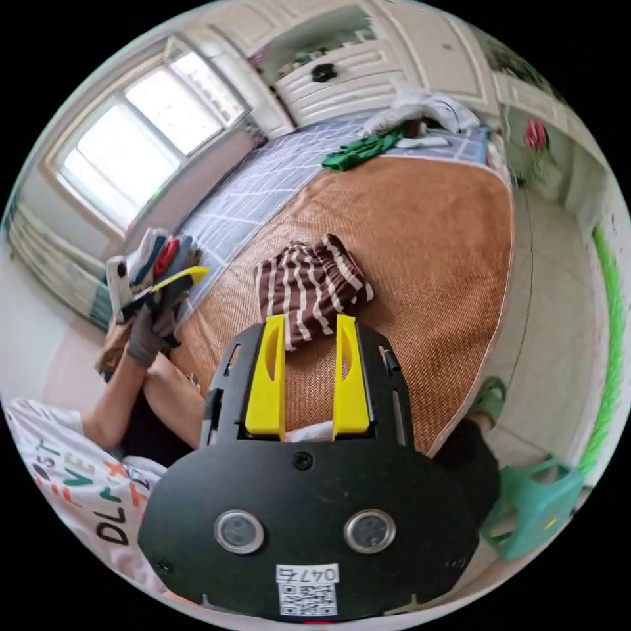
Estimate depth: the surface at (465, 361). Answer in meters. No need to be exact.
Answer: The surface at (465, 361) sits about 0.21m away.
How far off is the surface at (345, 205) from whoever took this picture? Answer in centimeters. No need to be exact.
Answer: Roughly 46cm.
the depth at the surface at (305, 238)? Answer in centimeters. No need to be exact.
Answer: 46cm or so.
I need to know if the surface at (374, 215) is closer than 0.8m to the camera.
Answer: Yes
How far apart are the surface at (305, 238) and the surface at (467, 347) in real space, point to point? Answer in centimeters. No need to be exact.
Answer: It's about 44cm.
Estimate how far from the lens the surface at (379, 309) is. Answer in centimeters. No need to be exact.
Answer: 30cm, roughly.
